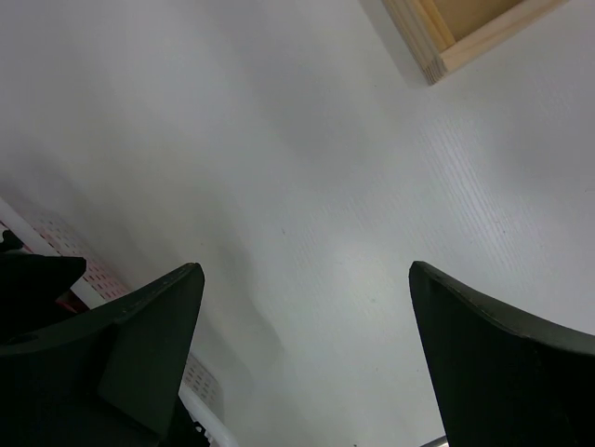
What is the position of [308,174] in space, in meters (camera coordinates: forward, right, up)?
(0.362, 0.006, 0.049)

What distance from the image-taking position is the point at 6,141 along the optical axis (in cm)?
37.9

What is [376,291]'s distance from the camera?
371 mm

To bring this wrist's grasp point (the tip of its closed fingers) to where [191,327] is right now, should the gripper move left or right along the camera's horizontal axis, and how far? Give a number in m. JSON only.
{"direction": "left", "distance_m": 0.043}

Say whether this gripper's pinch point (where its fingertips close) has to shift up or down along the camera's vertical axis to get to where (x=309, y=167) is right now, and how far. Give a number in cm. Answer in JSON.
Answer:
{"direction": "up", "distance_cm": 7.5}

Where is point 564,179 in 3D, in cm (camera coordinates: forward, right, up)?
(34.7, 25.4, 4.3)

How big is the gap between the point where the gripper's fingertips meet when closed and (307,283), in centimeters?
22.9

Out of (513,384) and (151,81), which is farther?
(151,81)

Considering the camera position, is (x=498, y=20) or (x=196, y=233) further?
(x=196, y=233)

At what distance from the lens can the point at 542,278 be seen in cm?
35.8

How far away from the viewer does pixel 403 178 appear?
1.170 ft

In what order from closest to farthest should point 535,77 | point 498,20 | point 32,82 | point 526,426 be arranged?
point 526,426, point 498,20, point 535,77, point 32,82

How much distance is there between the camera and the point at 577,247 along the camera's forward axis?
35.3cm

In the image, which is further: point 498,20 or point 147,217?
point 147,217

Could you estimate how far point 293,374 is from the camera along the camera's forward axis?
386 millimetres

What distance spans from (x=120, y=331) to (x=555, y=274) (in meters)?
0.402

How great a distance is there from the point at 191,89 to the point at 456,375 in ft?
1.144

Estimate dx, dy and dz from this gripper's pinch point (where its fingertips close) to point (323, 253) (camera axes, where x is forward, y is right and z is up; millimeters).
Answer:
(221, 21, -11)

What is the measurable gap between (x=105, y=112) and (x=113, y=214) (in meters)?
0.105

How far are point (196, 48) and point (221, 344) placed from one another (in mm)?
303

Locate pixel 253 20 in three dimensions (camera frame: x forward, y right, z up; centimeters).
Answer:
(35.0, -4.8, 19.8)

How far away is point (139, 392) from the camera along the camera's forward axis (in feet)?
0.312

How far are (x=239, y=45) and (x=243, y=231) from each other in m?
0.183

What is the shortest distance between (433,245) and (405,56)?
18.5 cm

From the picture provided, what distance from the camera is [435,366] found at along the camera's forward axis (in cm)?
12.0

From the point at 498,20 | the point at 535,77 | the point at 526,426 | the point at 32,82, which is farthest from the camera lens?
the point at 32,82

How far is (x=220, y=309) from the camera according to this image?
1.258ft
